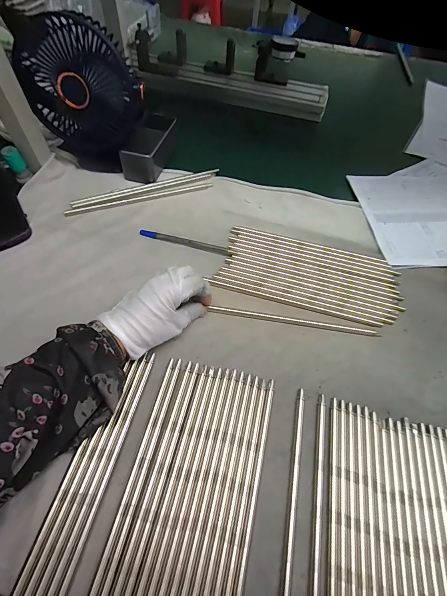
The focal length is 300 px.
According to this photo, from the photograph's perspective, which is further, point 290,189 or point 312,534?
point 290,189

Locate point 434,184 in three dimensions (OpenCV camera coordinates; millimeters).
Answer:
(371, -200, 530)

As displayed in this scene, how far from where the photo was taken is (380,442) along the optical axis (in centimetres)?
28.6

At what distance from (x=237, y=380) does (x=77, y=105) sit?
41.3cm

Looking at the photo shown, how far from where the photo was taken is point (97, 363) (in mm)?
263

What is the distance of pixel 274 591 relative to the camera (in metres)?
0.23

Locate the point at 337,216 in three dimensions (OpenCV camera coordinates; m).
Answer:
(0.174, -0.125, 0.459)

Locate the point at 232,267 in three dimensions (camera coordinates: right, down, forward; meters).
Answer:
(0.012, -0.041, 0.398)

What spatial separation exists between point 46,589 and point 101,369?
0.519ft

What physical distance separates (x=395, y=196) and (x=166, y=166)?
391 mm

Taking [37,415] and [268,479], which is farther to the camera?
[268,479]

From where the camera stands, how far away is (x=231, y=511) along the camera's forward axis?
0.25 metres

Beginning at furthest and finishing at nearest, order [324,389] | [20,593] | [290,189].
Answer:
[290,189], [324,389], [20,593]

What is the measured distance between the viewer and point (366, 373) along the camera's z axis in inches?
13.05

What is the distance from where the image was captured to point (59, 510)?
246 mm

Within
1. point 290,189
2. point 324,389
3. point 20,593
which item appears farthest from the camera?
point 290,189

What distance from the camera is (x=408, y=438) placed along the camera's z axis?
0.29m

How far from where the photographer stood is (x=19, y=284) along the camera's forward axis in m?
0.36

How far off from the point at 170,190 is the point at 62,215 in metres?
0.16

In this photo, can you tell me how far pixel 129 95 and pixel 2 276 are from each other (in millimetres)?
294

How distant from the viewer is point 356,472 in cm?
27.2

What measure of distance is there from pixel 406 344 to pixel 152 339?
0.959ft

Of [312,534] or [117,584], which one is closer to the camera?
[117,584]
